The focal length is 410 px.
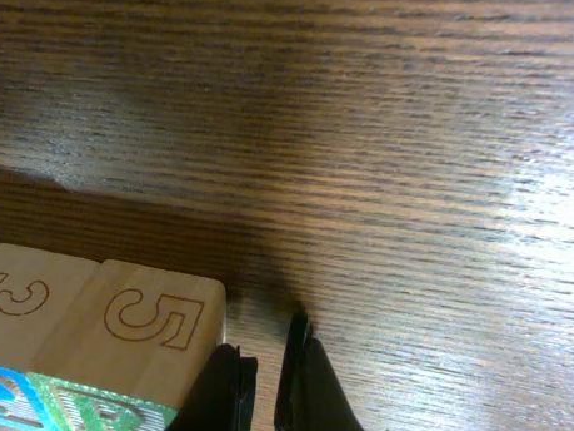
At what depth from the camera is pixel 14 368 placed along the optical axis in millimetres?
69

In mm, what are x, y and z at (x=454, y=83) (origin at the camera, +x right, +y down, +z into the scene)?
(22, -18, 58)

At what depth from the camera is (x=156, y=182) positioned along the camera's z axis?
0.245ft

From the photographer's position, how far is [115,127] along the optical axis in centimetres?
6.9

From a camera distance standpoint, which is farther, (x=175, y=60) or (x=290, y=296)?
(x=290, y=296)

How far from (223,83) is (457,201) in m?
0.04

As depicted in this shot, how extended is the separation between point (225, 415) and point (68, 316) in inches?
1.57

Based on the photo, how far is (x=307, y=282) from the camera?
8.5cm

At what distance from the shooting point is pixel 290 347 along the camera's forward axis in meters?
0.09

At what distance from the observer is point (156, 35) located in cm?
5.8

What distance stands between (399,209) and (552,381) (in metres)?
0.06

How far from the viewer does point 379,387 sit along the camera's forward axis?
104mm

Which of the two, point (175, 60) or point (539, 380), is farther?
point (539, 380)

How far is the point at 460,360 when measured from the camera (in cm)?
9.3

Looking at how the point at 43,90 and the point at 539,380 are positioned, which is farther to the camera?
the point at 539,380

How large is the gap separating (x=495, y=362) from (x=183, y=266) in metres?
0.07

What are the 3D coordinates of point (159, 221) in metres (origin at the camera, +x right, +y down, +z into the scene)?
(-0.026, 0.001, 0.081)

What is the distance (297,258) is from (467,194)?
0.105ft

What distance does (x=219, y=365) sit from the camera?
7.5 cm

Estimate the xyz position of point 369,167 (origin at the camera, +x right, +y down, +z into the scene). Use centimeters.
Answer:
(1.3, -0.8, 6.7)

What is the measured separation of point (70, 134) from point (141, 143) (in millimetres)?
14
